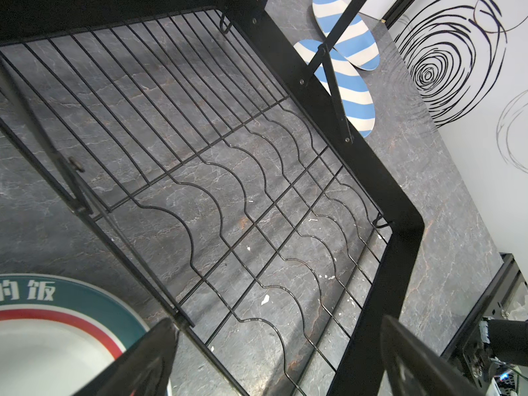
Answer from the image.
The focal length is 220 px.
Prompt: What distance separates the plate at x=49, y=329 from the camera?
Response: ~15.2 centimeters

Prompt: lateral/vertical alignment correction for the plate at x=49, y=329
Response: Left 15.9 centimeters, then down 5.5 centimeters

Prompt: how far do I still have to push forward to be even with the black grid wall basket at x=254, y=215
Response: ~15.8 centimeters

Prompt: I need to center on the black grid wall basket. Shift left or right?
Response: Left

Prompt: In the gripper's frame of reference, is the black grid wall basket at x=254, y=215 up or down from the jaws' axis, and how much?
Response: Down 4.2 centimeters

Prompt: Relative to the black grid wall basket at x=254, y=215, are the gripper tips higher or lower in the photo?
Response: Lower

